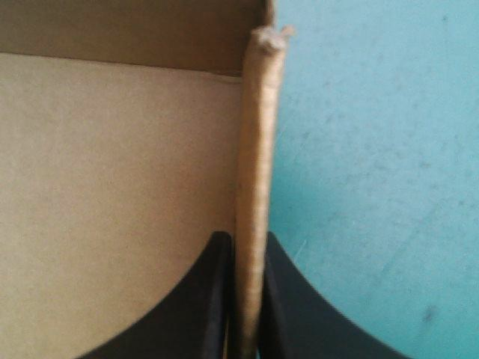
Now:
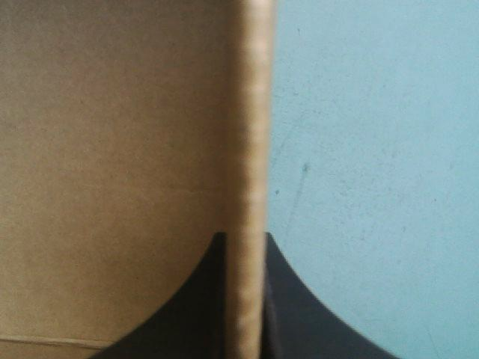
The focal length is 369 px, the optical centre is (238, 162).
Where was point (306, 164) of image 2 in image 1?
[430, 309]
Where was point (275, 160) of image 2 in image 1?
[369, 300]
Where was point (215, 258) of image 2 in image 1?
on the gripper
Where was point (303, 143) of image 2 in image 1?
[432, 269]
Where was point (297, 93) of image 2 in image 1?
[431, 160]
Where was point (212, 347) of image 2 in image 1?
on the gripper
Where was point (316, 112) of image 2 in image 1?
[469, 203]
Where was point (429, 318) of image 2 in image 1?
out of view
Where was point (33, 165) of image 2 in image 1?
out of view
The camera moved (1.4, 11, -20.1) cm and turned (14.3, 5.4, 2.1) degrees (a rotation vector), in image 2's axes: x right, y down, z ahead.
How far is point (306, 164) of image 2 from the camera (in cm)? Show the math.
Same point in image 1: (430, 309)
Lens distortion: small
With the camera's turn undone = (430, 309) rotated by (-14.3, -5.4, -2.1) degrees = (418, 412)
Shift in y = 412 - 164 = 248 px
Pixels from centre = 412 - 162 = 250 px
Depth = (focal length * move down - pixels from centre * move ahead) / shift = (369 * 11 - 250 * (-20.1)) / 248 = (4059 - (-5025)) / 248 = 9084 / 248 = 36.6 cm
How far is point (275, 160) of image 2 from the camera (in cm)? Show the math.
Same point in image 1: (369, 300)
Lens distortion: small
With the camera's turn undone = (369, 300) rotated by (-14.3, -5.4, -2.1) degrees = (353, 407)
Shift in y = 407 - 160 = 247 px
Pixels from centre = 407 - 162 = 245 px
Depth = (focal length * move down - pixels from centre * move ahead) / shift = (369 * 11 - 245 * (-20.1)) / 247 = (4059 - (-4924.5)) / 247 = 8983.5 / 247 = 36.4 cm
